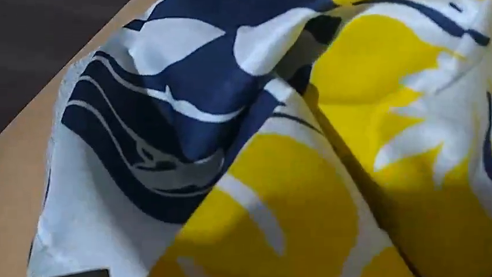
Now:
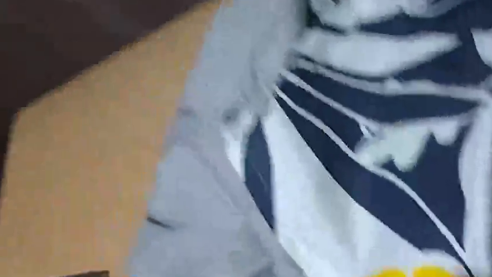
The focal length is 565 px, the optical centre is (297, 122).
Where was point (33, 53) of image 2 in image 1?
out of view
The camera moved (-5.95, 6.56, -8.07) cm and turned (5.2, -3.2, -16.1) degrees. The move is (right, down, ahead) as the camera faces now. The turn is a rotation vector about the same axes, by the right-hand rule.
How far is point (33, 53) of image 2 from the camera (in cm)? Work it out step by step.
Same point in image 1: out of view, so can't triangulate
Depth ~ 150.1 cm
